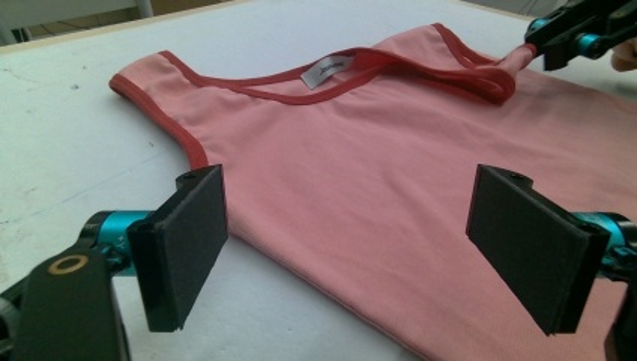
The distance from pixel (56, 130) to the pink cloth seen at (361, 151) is 7.4 inches.
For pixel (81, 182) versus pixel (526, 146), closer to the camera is pixel (81, 182).
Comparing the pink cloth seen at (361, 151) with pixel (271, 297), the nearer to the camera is pixel (271, 297).
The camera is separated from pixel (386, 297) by 5.3 inches.
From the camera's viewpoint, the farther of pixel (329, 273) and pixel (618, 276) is pixel (329, 273).
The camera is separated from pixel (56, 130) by 7.8 inches.
